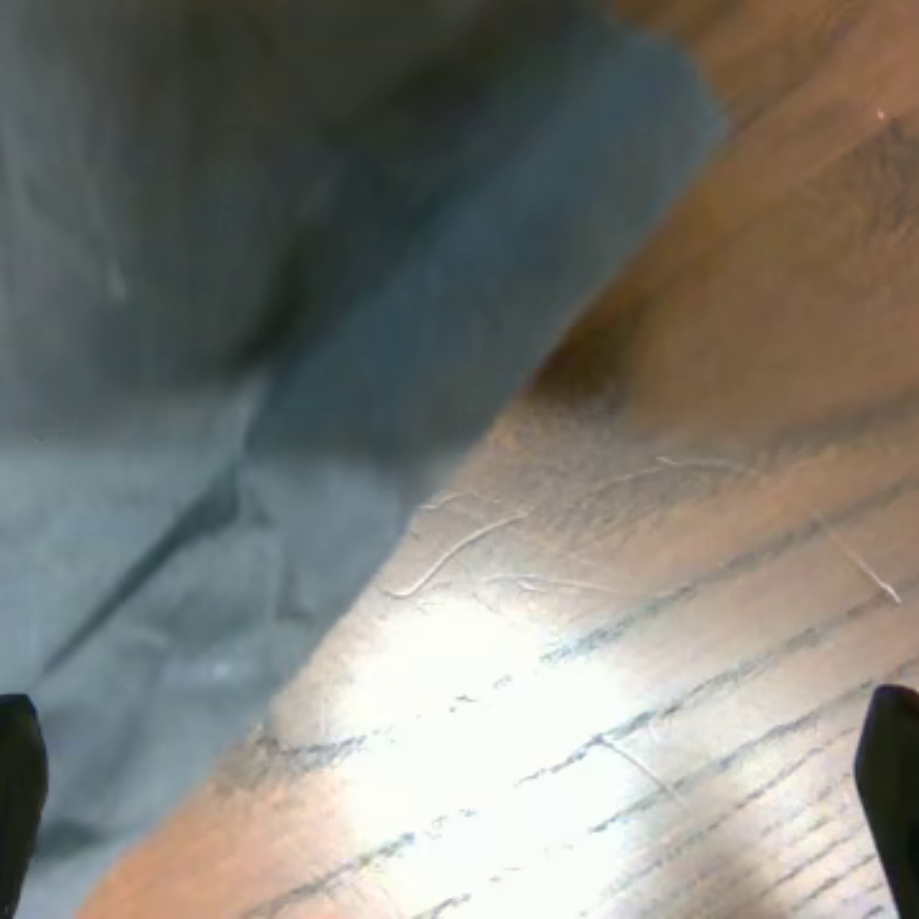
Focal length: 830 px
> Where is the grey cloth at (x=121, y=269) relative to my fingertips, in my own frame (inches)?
2.5 to the left; 1.5 up; 3.5 forward
